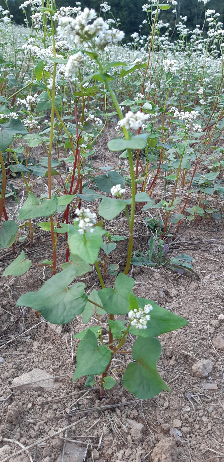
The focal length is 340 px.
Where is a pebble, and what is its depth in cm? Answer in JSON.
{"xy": [33, 379], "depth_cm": 38.2}
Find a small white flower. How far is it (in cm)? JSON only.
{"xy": [133, 120], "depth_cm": 26.7}
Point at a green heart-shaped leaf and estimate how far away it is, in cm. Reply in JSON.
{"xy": [145, 369], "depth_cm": 31.6}
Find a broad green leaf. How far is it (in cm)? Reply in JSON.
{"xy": [57, 298], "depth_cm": 29.9}
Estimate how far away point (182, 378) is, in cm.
39.6
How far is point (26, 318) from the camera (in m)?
0.472
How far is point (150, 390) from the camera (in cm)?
30.6
